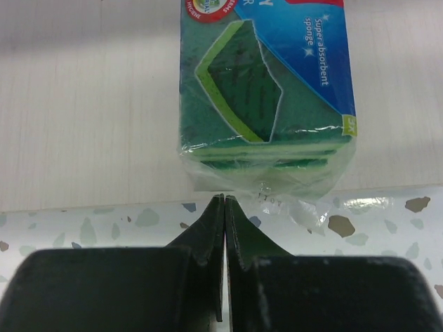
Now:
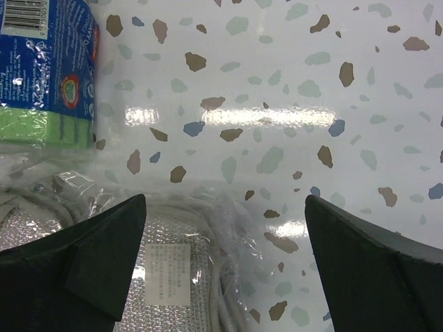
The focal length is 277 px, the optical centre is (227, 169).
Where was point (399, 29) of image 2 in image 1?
out of view
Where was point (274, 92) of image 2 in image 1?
out of view
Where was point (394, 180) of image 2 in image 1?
out of view
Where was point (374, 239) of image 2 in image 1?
on the gripper
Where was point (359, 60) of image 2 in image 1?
out of view
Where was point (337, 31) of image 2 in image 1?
out of view
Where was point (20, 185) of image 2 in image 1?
out of view
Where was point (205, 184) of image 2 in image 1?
out of view
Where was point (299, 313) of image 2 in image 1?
out of view
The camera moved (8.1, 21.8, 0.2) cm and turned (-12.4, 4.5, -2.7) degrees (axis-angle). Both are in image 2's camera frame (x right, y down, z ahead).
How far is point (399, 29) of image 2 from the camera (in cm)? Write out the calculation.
Same point in image 1: out of view, so can't triangulate
Depth ≈ 22.8 cm
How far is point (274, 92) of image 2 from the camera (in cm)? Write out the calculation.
Same point in image 1: out of view, so can't triangulate
Depth ≈ 23.3 cm
